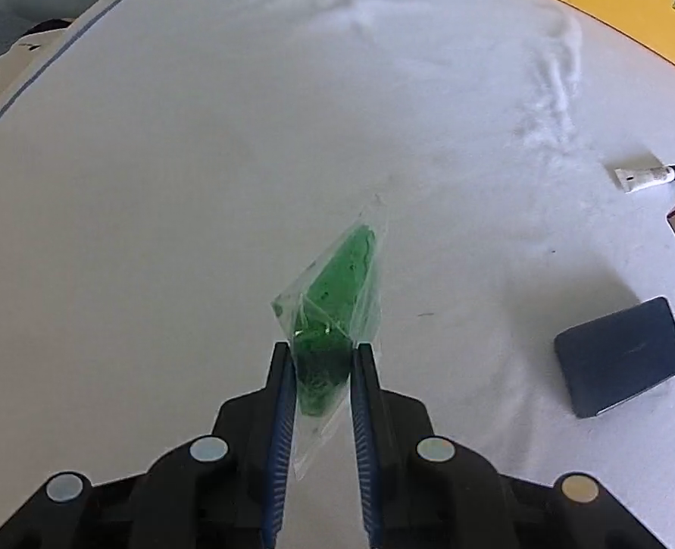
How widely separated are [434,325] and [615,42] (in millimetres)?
405

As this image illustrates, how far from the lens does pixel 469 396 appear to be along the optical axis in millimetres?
226

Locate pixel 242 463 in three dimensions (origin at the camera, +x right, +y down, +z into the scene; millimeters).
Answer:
(-17, 34, 78)

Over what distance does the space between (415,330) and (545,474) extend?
10.6cm

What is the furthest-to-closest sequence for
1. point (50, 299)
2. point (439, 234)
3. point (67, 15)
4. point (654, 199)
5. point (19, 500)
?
point (67, 15) > point (654, 199) > point (439, 234) > point (50, 299) > point (19, 500)

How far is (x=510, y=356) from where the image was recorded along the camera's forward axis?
23.7 cm

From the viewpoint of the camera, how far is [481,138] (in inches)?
11.78

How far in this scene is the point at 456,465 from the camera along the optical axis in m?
0.073

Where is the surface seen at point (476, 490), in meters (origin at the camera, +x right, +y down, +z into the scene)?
(0.022, 0.034, 0.067)

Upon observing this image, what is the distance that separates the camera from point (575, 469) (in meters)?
0.214

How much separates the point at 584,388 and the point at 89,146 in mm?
321

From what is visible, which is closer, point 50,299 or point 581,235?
point 50,299

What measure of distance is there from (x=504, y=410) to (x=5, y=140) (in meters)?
0.354

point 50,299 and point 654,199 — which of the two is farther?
point 654,199

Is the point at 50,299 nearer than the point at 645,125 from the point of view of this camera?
Yes

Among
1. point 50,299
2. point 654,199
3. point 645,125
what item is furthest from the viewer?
point 645,125

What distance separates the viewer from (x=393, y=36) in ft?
1.102

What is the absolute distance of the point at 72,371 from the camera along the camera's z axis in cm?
20.4

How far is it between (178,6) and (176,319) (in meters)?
0.269

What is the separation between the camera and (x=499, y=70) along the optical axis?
336 millimetres

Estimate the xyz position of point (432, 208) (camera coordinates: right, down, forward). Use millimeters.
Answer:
(56, -39, 270)

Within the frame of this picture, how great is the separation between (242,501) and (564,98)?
380 mm

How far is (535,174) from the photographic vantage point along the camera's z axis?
11.54 inches
